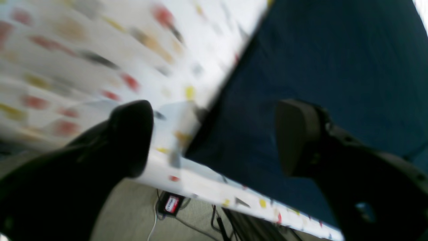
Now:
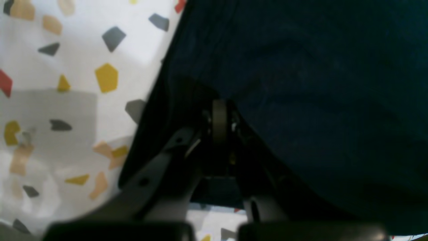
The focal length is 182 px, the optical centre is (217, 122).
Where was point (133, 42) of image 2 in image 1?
[207, 75]
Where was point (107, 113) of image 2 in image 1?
[185, 113]
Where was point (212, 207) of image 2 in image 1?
[232, 180]
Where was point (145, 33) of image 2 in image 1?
[214, 72]
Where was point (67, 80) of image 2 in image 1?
[169, 91]
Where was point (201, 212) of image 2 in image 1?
[225, 182]
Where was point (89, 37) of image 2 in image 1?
[186, 70]
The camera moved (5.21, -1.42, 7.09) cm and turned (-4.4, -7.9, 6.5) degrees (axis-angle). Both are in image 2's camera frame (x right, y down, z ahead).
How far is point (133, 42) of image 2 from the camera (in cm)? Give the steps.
Match in image 1: (207, 75)
Lens distortion: small
Without the rotation = (207, 75) rotated by (4.4, 7.9, -6.5) degrees = (226, 60)
Disparity in x = 226 - 133 = 93 px
Pixels from centre = 226 - 217 = 9 px
Depth = (focal length * move right - pixels from centre * move ahead) / disparity = (182 * 5.21 - 9 * 7.09) / 93 = (948.22 - 63.81) / 93 = 884.41 / 93 = 9.5 cm
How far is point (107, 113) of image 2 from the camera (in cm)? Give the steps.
Match in image 1: (185, 113)
Lens distortion: small
Without the rotation = (185, 113) rotated by (4.4, 7.9, -6.5) degrees = (209, 101)
Disparity in x = 209 - 107 = 102 px
Pixels from centre = 209 - 217 = -8 px
Depth = (focal length * move right - pixels from centre * move ahead) / disparity = (182 * 5.21 - (-8) * 7.09) / 102 = (948.22 - (-56.72)) / 102 = 1004.94 / 102 = 9.9 cm
